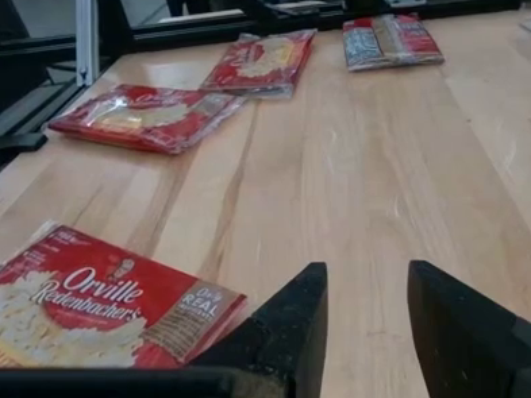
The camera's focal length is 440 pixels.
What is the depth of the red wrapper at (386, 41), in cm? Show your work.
True span: about 10.0 cm
Edge pixels: (345, 45), (431, 37)
Apparent span = sqrt((431 - 345)^2 + (45 - 37)^2) = 86 px
Depth = focal length * true span / apparent span = 440 * 10.0 / 86 = 51.2 cm
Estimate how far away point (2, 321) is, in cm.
22.7
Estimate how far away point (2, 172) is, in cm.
38.9
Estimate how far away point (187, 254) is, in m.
0.273
